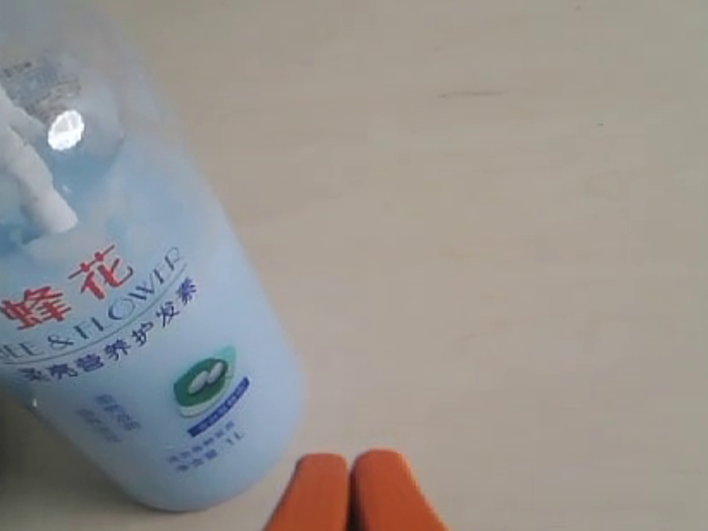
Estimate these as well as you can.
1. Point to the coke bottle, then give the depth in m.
Coke bottle not found.
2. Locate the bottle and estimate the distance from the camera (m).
(x=86, y=299), 0.208 meters
